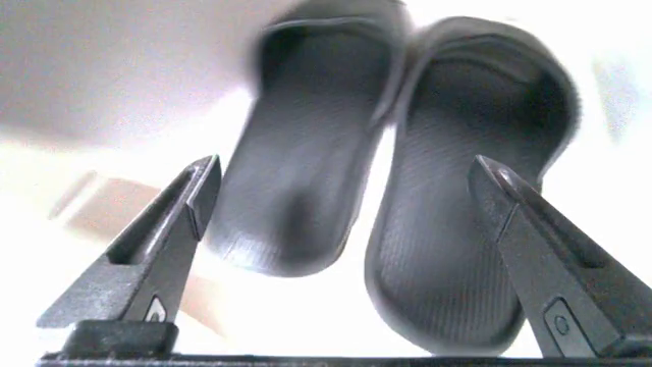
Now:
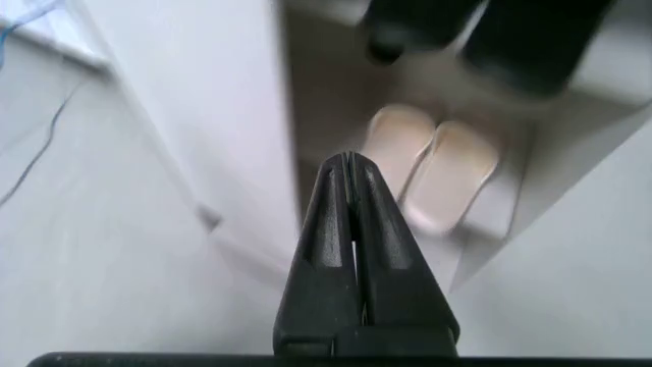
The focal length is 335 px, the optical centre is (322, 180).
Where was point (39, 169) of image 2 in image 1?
out of view
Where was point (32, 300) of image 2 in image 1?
out of view
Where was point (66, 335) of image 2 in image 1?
out of view
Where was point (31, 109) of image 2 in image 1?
out of view
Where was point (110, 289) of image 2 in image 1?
out of view
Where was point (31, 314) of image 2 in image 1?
out of view
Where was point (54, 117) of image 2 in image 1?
out of view
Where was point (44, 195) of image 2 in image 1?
out of view
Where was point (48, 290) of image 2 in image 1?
out of view
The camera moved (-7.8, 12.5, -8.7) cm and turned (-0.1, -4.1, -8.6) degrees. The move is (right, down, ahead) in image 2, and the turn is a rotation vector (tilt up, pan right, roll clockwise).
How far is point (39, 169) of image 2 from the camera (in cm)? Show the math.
Match in image 1: out of view, so can't triangulate
Depth ≈ 94.4 cm
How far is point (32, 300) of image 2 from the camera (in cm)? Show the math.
Match in image 1: out of view, so can't triangulate
Depth ≈ 76.0 cm
